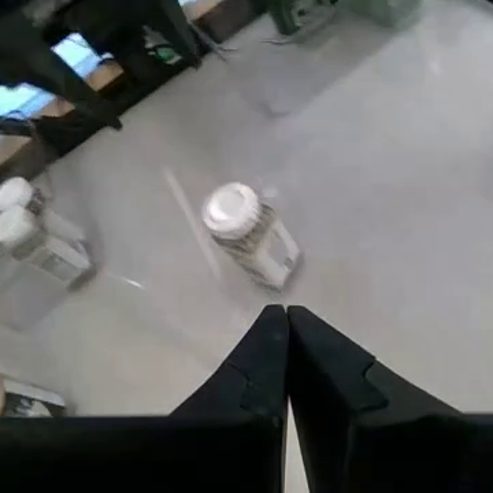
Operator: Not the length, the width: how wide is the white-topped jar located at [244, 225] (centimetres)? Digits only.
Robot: 4.8
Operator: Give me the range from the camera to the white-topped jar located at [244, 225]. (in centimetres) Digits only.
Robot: 32.7
